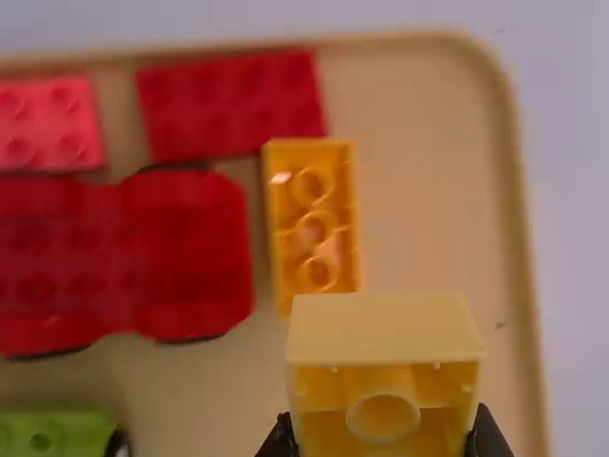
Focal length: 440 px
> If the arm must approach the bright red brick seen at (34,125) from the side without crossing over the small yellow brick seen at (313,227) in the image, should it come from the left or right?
Left
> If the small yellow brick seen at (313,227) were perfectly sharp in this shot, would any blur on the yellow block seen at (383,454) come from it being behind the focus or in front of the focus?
In front of the focus
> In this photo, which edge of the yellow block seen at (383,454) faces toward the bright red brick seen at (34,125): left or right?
Left
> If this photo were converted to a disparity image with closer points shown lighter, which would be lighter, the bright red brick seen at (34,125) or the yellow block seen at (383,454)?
The yellow block
